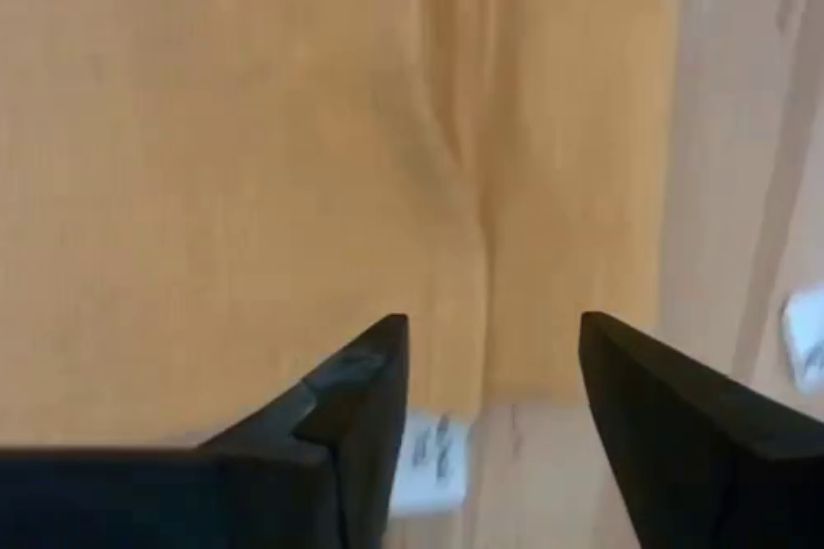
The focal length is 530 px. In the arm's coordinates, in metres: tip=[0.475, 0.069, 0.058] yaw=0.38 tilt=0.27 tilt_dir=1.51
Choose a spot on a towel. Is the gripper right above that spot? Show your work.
Towel: at (472, 205)
Where the gripper would land: (457, 290)
Offset right in the image ≈ 0.004 m
Offset up in the image ≈ 0.027 m
Image right, in the arm's axes = (cos(yaw), sin(yaw)) = (cos(0.38), sin(0.38)) = (0.929, 0.371)
Image up, in the arm's axes = (-sin(yaw), cos(yaw)) = (-0.371, 0.929)
Move = offset right * image right + offset up * image up = 0.004 * (0.929, 0.371) + 0.027 * (-0.371, 0.929) = (-0.006, 0.027) m
Target = tip + move = (0.475, 0.069) + (-0.006, 0.027) = (0.469, 0.096) m
Distance to move = sqrt((-0.006)^2 + 0.027^2) = 0.028 m
Lined up (within 0.02 m)? 0.028 >= 0.02, so no
